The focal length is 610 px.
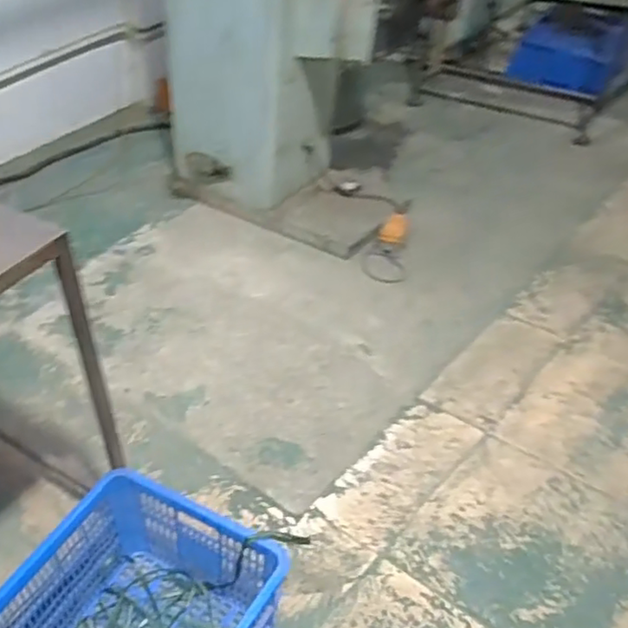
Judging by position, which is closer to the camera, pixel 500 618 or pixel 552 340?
pixel 500 618

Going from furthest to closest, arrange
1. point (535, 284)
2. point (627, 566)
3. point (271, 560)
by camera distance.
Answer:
point (535, 284), point (627, 566), point (271, 560)

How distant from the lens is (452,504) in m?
1.502

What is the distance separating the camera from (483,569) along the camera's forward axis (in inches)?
53.54

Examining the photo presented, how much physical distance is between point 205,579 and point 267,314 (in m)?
0.997

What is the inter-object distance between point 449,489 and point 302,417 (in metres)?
0.423

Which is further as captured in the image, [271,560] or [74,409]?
[74,409]

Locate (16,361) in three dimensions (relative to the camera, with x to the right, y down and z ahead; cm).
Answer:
(-94.2, 14.2, 181.3)

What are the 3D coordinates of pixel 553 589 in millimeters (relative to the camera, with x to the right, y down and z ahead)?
(505, 597, 1339)

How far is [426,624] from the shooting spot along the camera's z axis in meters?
1.246

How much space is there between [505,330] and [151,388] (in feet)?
3.326

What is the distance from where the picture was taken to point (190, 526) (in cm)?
111.4

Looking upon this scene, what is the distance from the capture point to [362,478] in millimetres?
1527

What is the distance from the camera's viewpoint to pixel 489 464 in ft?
5.293

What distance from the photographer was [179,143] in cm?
249.4

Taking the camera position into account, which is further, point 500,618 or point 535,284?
point 535,284

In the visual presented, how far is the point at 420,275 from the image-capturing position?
2.180m

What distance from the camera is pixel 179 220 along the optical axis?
2375 mm

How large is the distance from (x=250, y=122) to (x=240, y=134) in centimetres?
6.5

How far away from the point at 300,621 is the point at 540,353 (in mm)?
1059

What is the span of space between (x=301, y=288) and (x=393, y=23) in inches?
29.79

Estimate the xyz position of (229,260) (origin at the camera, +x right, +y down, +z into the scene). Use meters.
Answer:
(-0.301, -0.167, 2.175)

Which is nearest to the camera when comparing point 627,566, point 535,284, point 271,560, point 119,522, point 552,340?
point 271,560
